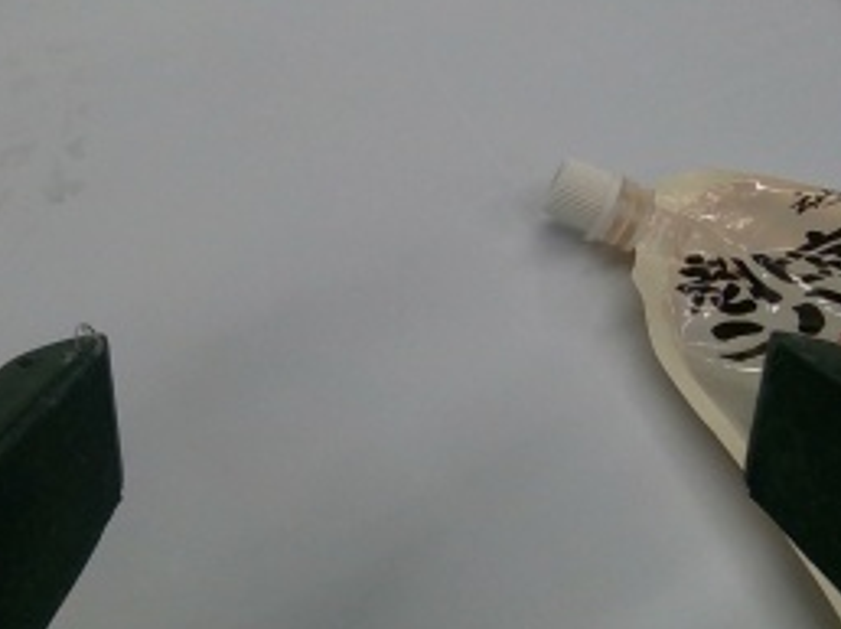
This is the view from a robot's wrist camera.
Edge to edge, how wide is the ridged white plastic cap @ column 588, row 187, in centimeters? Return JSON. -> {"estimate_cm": 1.7}
